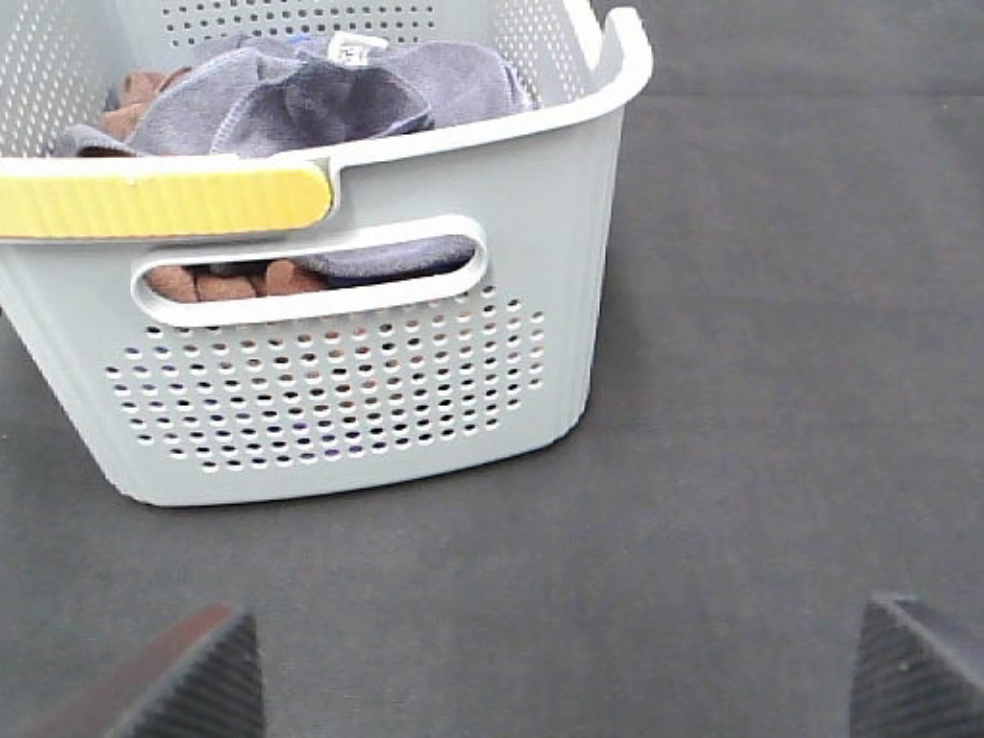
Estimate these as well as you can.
**State the lateral offset of the towel @ (310,95) with respect to the gripper tips. Measure in centimetres.**
Left: 11.7 centimeters

**How far away does the yellow grip @ (127,198) sit from the point where this was shot, in centimetres?**
~29.0 centimeters

**So is the yellow grip @ (127,198) left of the fingers, or right of them?**
Left

**By how much, and which way, is the grey perforated basket @ (356,383) off to the side of the gripper, in centimetres?**
Left: 7.6 centimeters

**Given the gripper's current pointing direction, how far ahead of the fingertips is the grey perforated basket @ (356,383), in centimetres?**
~26.2 centimeters

**in gripper-cam coordinates, is the yellow grip @ (127,198) an up move or a down move?**
Up

